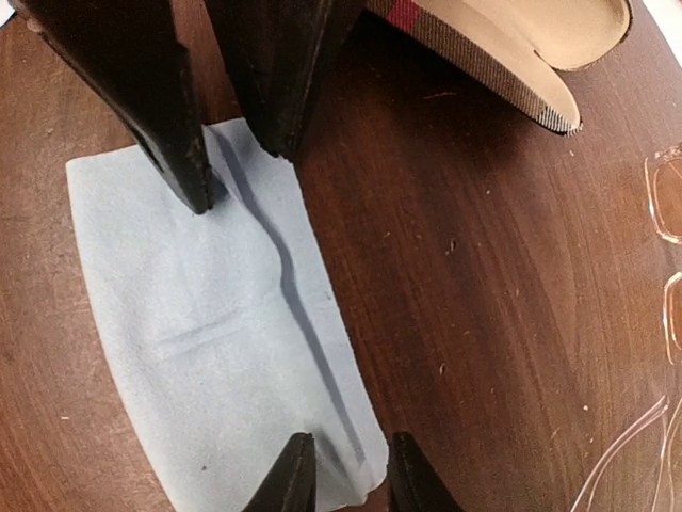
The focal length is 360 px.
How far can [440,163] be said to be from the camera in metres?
0.133

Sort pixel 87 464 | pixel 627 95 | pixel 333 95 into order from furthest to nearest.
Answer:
pixel 627 95, pixel 333 95, pixel 87 464

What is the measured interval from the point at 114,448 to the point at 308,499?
0.063m

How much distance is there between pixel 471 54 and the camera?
0.109m

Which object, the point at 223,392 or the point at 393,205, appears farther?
the point at 393,205

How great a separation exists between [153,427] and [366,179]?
4.22 inches

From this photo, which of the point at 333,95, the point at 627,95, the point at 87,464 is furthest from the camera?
the point at 627,95

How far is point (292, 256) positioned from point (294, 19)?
0.069 metres

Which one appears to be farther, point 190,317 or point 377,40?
point 377,40

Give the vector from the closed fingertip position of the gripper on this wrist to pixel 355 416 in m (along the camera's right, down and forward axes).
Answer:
(0.001, -0.002, 0.017)

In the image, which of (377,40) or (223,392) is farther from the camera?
(377,40)

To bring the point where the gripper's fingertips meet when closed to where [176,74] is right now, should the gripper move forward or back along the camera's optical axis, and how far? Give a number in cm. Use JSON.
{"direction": "back", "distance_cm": 4.3}

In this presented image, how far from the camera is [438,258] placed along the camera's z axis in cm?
12.7

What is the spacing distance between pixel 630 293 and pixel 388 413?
159 mm

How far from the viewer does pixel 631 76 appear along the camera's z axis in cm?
21.1

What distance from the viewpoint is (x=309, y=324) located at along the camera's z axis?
110 millimetres

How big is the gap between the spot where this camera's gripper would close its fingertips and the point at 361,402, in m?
0.020

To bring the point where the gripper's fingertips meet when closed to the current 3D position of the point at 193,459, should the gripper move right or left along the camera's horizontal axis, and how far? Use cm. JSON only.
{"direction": "left", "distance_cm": 4.9}

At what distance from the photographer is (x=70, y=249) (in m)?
0.091

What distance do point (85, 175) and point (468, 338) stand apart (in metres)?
0.145

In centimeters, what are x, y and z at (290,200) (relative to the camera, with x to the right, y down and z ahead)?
(-1.8, -1.7, 11.4)

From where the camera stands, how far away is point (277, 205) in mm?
113

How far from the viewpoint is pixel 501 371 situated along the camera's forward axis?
12.8 cm

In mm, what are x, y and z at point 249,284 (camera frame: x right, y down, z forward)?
(-29, 9, 107)

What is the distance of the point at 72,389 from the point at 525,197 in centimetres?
18.7

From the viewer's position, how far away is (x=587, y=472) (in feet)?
0.449

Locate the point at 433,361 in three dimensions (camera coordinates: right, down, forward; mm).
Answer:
(30, 37, 120)
